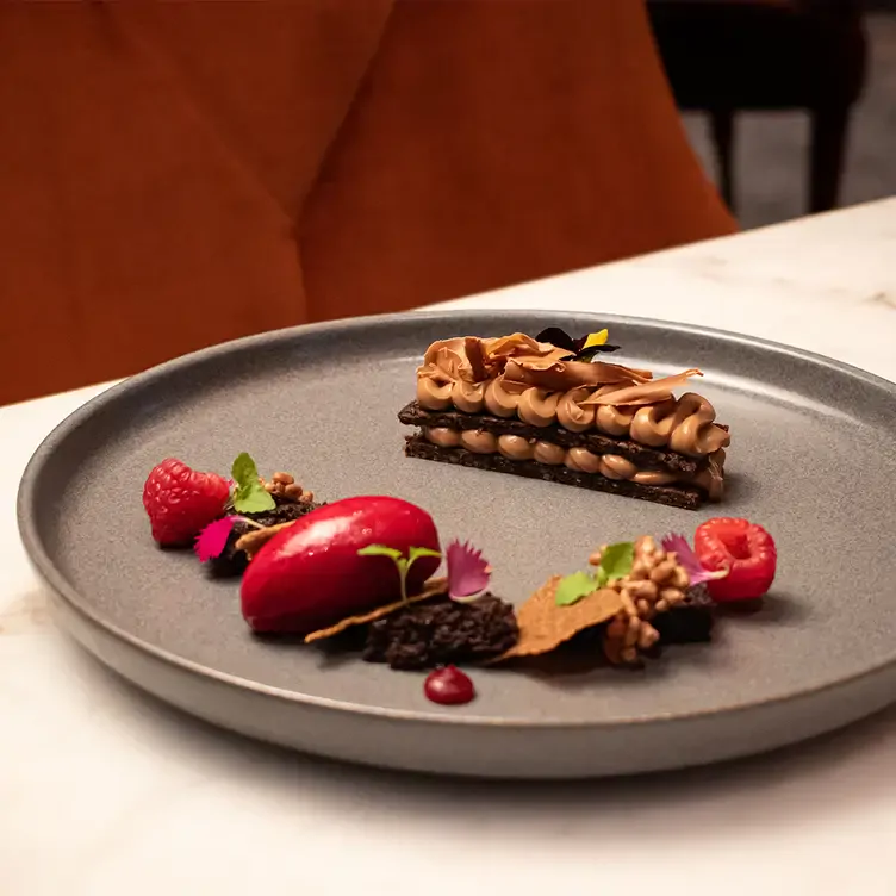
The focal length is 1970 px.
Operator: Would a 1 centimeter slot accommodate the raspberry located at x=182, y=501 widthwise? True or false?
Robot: False.
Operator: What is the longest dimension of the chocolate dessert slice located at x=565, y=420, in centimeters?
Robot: Maybe 9.7 centimeters.
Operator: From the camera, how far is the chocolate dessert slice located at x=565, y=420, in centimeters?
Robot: Around 61.2 centimeters.
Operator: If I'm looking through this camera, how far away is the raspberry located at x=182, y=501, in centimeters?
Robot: Somewhere near 54.5 centimeters.
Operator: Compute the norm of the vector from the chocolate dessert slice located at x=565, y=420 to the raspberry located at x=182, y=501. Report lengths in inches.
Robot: 5.1 inches
